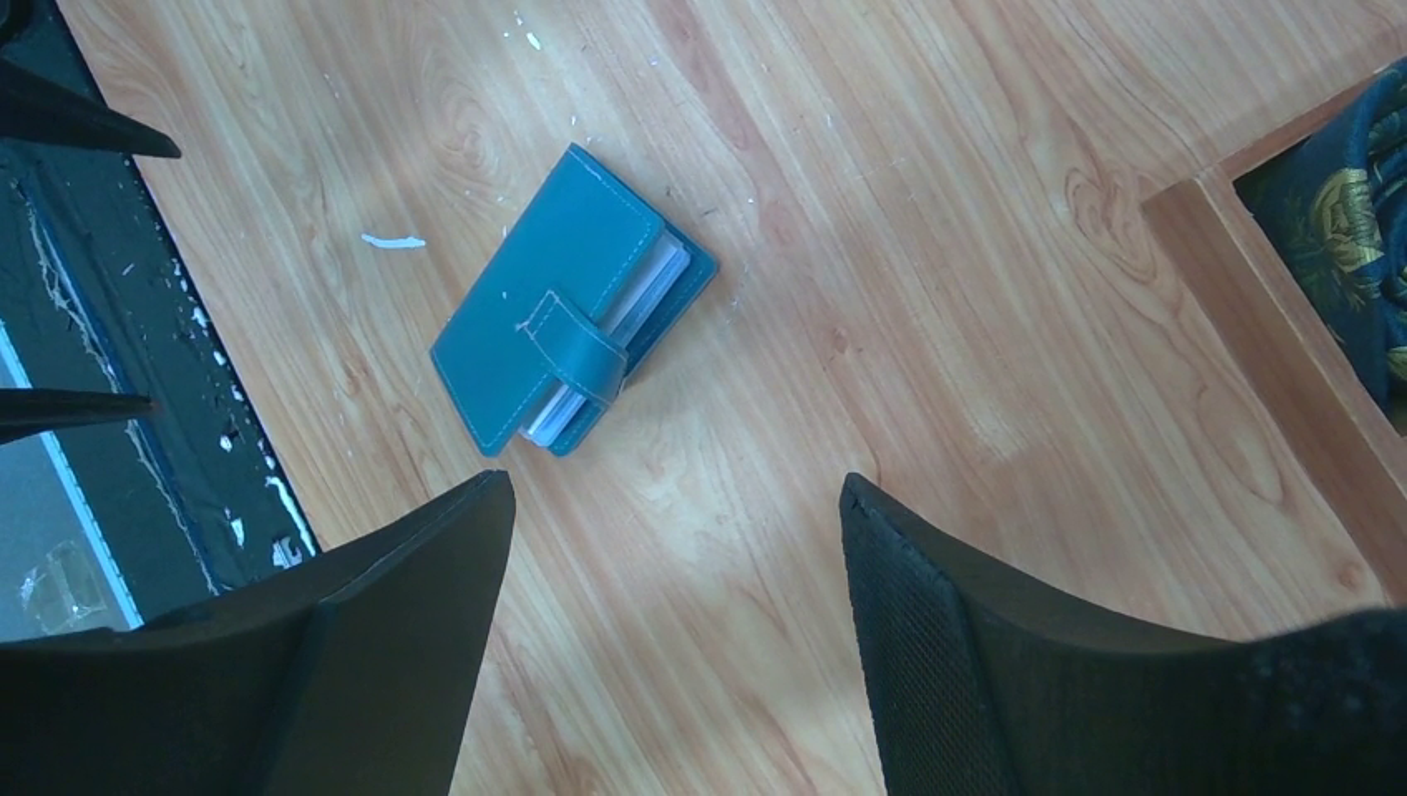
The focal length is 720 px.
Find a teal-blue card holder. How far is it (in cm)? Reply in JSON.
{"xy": [525, 344], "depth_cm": 25.4}
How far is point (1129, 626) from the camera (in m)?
0.074
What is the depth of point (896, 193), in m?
0.262
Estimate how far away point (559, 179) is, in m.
0.267
